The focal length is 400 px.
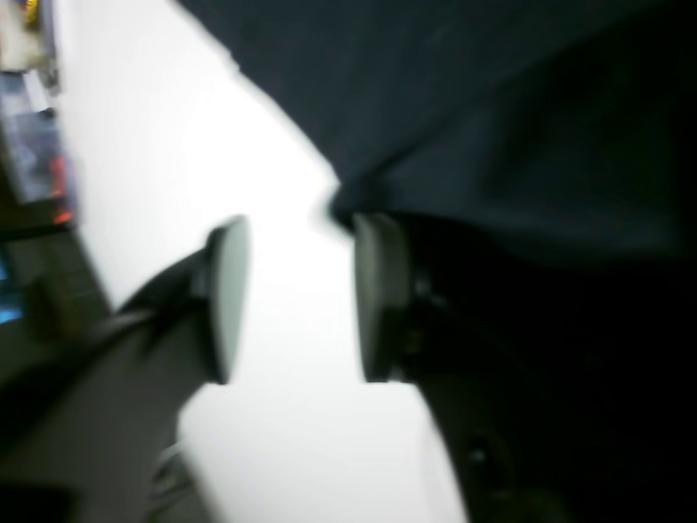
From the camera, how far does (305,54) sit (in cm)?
17.2

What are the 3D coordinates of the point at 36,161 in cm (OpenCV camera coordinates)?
(-40.8, -13.1, 48.1)

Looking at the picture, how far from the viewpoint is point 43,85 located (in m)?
0.447

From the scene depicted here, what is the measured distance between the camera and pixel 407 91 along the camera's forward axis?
142mm

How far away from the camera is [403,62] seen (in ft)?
0.462

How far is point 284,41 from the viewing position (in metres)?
0.178

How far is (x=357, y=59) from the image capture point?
15.4 cm

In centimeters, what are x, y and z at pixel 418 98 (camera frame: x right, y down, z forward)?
(2.4, -5.7, 14.0)

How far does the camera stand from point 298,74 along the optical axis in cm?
17.7

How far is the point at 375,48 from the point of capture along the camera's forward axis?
0.146 meters

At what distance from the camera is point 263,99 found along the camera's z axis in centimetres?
20.1

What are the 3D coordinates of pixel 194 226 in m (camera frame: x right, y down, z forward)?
(-0.118, -0.027, 0.293)
